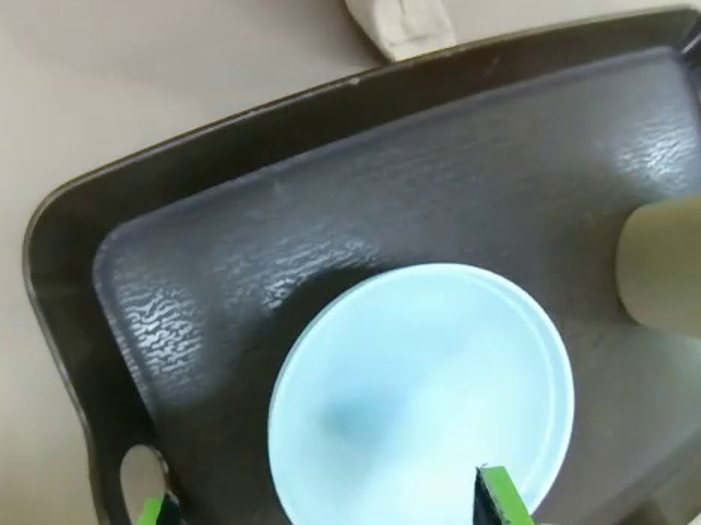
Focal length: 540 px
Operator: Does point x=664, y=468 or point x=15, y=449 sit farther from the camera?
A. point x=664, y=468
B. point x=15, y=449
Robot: A
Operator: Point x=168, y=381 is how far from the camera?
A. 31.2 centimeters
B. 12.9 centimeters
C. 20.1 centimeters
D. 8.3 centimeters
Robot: C
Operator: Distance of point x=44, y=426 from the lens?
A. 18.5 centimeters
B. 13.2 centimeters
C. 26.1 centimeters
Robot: A
